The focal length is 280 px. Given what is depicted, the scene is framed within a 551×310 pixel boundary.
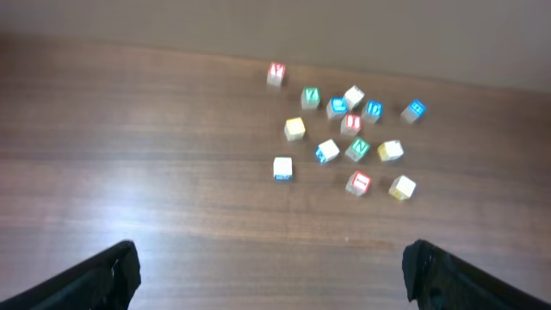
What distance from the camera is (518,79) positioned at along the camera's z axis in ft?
2.140

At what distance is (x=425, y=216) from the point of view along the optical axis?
521 mm

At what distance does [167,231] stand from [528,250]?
0.655m

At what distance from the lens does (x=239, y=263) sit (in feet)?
1.485

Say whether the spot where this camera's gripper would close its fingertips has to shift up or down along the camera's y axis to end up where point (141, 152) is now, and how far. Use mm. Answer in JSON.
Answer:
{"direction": "up", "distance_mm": 39}

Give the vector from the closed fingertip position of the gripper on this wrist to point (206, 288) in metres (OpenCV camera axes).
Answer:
(-0.109, 0.173, 0.336)

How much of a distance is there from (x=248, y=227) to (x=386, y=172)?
28.9 cm

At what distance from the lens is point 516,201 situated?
0.557 m

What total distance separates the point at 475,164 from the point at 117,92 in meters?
0.752

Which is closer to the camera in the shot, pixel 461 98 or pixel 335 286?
pixel 335 286

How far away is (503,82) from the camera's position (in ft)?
2.178

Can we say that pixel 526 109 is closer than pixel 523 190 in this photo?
No

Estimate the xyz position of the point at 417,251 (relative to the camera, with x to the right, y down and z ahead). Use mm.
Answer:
(46, 31, 90)

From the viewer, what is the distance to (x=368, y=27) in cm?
53.7

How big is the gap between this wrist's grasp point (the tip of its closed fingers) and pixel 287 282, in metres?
0.393

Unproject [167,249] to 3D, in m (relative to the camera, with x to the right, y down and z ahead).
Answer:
(-0.177, 0.151, 0.449)

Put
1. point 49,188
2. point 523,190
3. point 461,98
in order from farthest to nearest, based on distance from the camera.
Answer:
point 461,98 → point 523,190 → point 49,188

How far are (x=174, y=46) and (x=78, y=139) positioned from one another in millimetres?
266

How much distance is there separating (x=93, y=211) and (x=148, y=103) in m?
0.223

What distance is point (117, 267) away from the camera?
8.1 centimetres

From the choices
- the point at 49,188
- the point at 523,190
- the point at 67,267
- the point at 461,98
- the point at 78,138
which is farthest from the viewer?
the point at 461,98

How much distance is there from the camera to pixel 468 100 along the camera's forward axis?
0.651m

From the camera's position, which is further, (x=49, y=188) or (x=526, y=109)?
(x=526, y=109)

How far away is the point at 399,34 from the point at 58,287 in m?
0.624

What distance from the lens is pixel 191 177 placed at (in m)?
0.503

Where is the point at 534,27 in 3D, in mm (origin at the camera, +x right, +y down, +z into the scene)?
(484, -240, 521)

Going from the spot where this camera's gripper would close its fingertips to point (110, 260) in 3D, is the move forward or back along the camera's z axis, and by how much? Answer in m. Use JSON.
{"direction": "back", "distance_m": 0.017}
